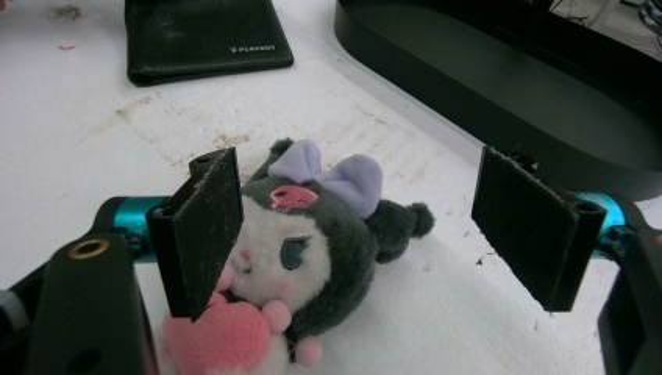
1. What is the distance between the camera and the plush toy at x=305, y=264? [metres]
0.112 metres
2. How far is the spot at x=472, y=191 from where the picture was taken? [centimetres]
20.3 centimetres
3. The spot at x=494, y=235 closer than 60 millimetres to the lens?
no
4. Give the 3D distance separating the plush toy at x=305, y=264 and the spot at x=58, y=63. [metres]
0.256 metres
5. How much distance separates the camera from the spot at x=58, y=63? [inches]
9.6 inches
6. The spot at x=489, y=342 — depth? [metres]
0.150 metres
